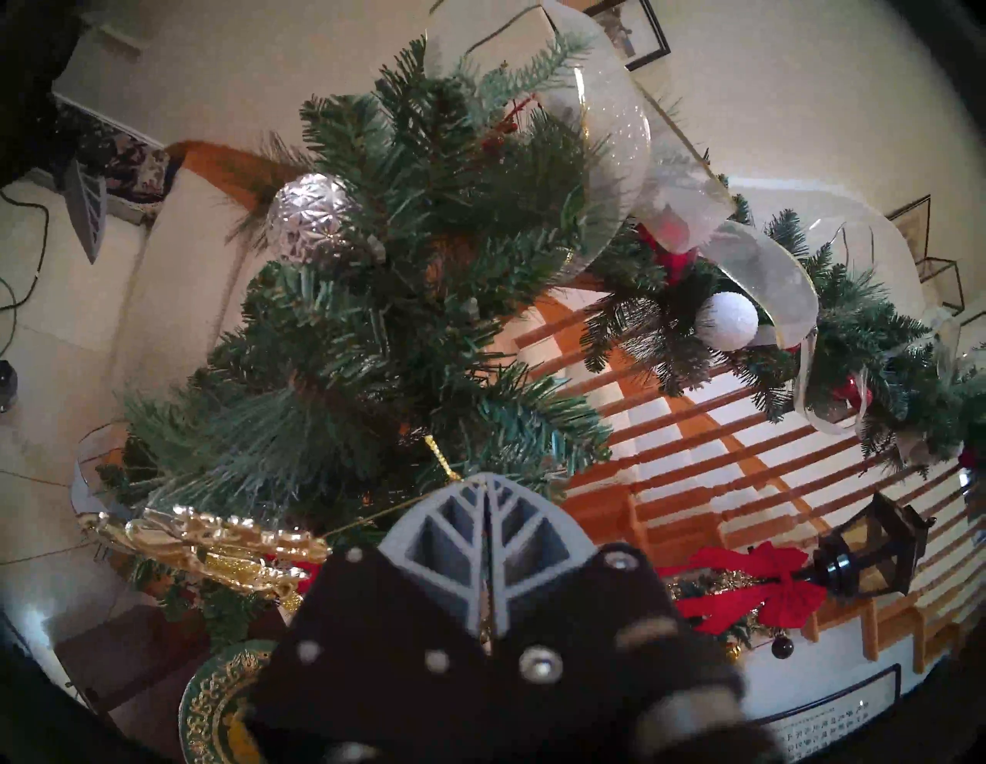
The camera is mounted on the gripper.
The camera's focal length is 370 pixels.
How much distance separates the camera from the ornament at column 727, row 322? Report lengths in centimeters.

39.8 cm

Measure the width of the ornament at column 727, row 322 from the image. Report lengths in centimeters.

6.9 cm

